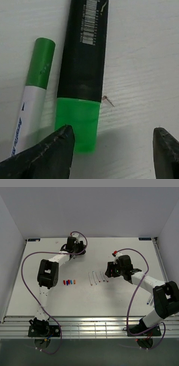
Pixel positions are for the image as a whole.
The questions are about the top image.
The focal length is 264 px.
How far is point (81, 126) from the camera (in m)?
0.157
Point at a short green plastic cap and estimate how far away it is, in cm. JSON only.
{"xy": [78, 125], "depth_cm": 15.6}
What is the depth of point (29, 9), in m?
0.166
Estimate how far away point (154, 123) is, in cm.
19.1
